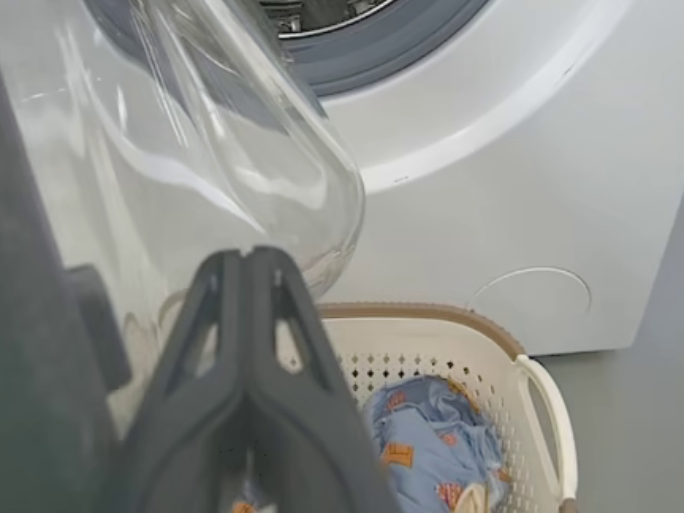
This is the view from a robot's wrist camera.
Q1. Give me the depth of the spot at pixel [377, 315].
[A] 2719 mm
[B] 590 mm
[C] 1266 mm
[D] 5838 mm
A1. [B]

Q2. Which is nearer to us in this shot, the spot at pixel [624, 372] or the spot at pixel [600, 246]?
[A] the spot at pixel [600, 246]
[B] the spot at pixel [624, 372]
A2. [A]

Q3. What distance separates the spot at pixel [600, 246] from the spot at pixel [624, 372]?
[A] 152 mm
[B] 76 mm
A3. [A]

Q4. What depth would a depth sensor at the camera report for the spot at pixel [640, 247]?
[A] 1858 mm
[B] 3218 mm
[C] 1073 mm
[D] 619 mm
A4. [D]

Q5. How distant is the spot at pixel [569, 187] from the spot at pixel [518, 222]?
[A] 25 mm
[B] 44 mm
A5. [B]

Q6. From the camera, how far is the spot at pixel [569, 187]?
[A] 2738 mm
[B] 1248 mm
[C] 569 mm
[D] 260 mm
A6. [C]

